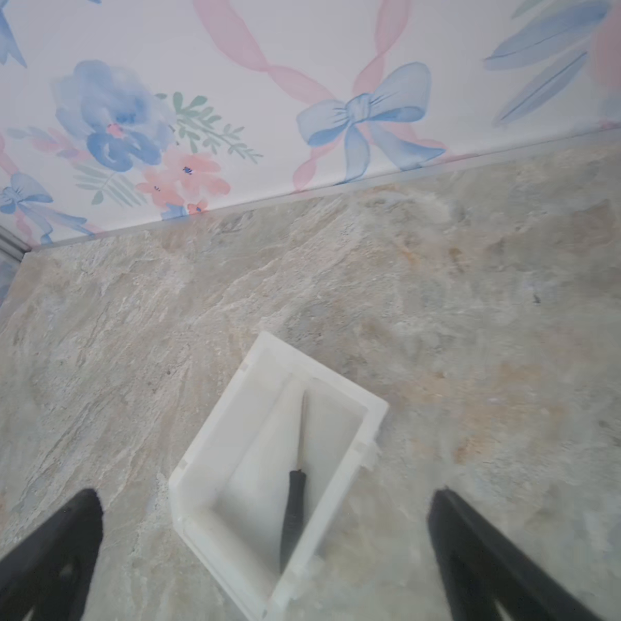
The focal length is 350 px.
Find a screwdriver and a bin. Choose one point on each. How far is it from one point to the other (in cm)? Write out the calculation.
Screwdriver: pixel (292, 510), depth ≈ 30.3 cm
Bin: pixel (220, 429), depth ≈ 29.9 cm
Difference across the image ≈ 9.1 cm
Depth difference = 30.3 - 29.9 = 0.4 cm
Total distance = √(difference across the image² + depth difference²) = √(9.1² + 0.4²) = 9.1 cm
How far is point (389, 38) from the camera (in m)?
0.329
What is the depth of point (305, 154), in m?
0.434
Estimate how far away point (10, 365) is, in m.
0.556
